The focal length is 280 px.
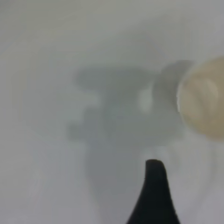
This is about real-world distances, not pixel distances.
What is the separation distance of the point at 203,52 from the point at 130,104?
5.00 inches

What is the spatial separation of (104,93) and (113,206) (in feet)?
0.571

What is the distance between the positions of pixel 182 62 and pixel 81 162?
0.209 meters

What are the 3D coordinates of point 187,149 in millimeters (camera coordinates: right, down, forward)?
(111, 56, 421)

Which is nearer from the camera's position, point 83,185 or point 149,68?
point 149,68

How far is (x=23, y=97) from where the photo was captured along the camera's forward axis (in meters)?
0.432

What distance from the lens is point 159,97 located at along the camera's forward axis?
416 millimetres

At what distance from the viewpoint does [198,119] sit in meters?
0.404

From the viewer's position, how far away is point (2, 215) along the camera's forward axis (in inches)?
17.93

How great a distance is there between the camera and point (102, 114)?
42.5 centimetres

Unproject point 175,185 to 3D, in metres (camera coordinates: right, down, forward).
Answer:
(0.095, 0.111, 0.428)

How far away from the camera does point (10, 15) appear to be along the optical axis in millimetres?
421

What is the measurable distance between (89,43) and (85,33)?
15mm

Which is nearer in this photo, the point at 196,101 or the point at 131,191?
the point at 196,101

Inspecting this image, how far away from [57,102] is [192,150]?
0.212 m

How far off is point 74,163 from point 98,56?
0.165 metres

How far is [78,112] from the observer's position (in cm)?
42.8

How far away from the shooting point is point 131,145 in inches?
16.79

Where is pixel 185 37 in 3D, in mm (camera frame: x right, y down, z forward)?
(104, -105, 404)

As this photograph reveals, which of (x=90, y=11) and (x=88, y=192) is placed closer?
(x=90, y=11)

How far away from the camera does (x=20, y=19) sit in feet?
1.378
